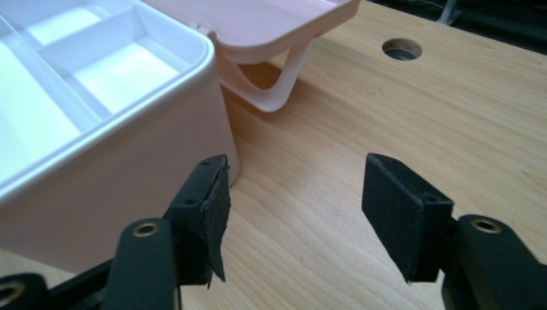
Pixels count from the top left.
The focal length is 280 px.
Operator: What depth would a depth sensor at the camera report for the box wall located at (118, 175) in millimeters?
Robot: 157 millimetres
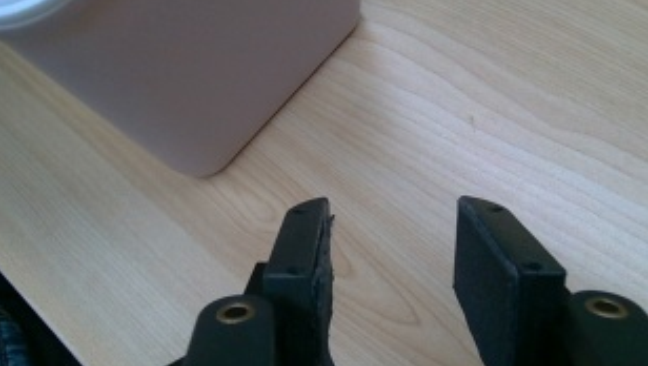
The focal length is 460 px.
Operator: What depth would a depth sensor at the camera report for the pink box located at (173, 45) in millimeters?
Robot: 183 millimetres
